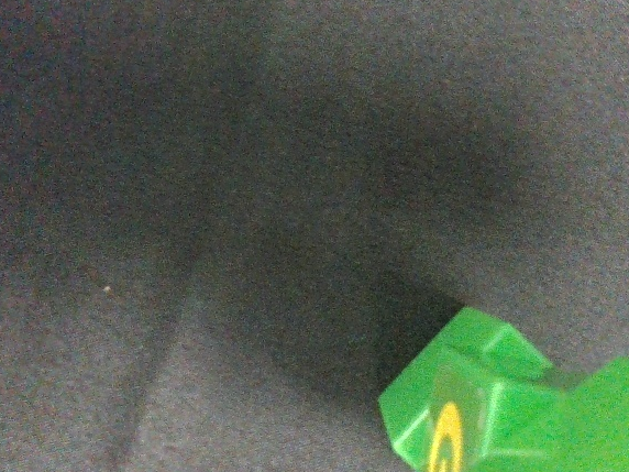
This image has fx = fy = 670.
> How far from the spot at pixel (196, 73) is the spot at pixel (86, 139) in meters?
0.031 metres
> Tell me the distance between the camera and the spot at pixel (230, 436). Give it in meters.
0.162 metres
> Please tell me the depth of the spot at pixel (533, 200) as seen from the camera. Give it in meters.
0.158 metres
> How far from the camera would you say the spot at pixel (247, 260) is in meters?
0.161 metres
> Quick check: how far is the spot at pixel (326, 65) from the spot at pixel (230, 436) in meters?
0.092 metres
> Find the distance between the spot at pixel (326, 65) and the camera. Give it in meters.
0.160 metres
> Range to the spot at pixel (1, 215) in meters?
0.164 metres
